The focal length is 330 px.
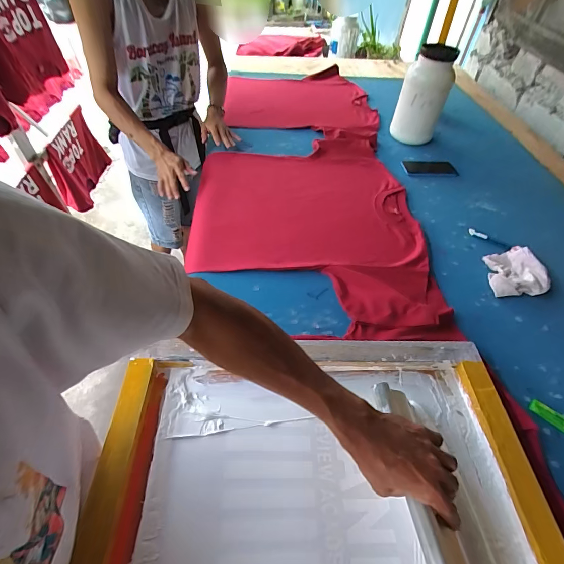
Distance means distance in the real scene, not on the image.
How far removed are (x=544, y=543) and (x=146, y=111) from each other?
131.4 cm

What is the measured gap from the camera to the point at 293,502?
1.516 ft

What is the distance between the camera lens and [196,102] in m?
1.21

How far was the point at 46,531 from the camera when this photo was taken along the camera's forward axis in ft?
0.93

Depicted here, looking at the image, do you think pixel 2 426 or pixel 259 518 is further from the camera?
pixel 259 518

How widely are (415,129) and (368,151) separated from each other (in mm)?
177

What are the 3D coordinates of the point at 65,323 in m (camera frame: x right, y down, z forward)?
(-0.152, 0.029, 0.235)

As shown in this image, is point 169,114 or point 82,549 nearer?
point 82,549

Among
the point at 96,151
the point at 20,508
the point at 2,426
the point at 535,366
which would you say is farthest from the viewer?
the point at 96,151

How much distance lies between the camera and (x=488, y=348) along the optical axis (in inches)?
25.78

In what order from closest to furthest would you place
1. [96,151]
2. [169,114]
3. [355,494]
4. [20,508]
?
1. [20,508]
2. [355,494]
3. [169,114]
4. [96,151]

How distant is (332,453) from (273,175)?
2.552 ft

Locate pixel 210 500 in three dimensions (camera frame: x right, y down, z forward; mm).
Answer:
(-98, 300, 458)

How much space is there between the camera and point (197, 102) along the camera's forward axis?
1200 mm

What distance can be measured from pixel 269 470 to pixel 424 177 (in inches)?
37.80

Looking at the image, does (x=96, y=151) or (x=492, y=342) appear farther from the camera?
(x=96, y=151)

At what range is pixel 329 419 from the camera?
38.0 centimetres

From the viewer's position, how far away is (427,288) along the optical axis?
0.74 meters

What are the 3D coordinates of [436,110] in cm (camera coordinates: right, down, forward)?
(53.0, -58.7, 114.4)

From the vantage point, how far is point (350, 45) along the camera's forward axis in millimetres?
1933

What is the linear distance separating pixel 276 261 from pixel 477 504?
54.7cm

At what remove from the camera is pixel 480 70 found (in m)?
1.84

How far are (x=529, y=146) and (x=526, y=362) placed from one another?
3.610ft
